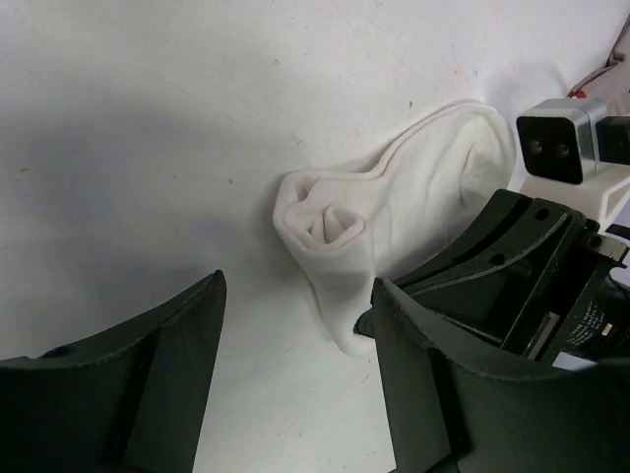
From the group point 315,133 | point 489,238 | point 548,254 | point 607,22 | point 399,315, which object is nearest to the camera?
point 399,315

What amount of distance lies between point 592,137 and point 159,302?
226 mm

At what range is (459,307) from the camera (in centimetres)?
20.4

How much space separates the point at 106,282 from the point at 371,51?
0.481ft

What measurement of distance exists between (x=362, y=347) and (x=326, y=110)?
0.412 feet

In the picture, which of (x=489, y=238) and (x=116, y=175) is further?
(x=489, y=238)

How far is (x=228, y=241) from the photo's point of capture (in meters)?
0.158

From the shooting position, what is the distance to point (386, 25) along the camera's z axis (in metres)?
0.176

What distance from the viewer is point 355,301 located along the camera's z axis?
0.616 ft

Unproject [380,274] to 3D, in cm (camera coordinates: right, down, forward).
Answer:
(4.0, 2.1, 23.4)

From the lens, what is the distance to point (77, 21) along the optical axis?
104mm

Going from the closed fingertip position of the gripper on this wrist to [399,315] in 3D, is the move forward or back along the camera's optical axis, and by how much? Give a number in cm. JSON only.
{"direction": "back", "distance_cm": 4.4}

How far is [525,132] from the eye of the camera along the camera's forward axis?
22.9 centimetres

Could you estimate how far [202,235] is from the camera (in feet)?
0.489

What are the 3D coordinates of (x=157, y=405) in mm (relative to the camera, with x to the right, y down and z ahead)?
(-35, 38, 87)

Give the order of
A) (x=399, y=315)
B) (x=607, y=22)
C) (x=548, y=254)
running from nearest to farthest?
1. (x=399, y=315)
2. (x=548, y=254)
3. (x=607, y=22)

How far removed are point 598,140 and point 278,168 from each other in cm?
17.2

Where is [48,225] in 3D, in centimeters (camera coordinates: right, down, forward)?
(-8.0, -0.4, 11.5)

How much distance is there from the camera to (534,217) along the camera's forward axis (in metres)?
0.199

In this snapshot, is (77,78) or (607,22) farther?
(607,22)

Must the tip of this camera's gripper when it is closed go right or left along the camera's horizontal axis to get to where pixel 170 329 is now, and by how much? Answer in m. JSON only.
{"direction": "left", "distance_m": 0.029}

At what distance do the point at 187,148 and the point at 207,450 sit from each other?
147 mm

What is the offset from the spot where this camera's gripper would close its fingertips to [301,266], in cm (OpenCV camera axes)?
(0.0, -0.5, 2.8)

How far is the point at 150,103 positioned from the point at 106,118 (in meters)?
0.014

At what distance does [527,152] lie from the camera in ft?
0.770

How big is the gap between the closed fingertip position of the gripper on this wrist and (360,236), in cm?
3.8

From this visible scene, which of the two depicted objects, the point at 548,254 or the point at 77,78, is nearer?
the point at 77,78
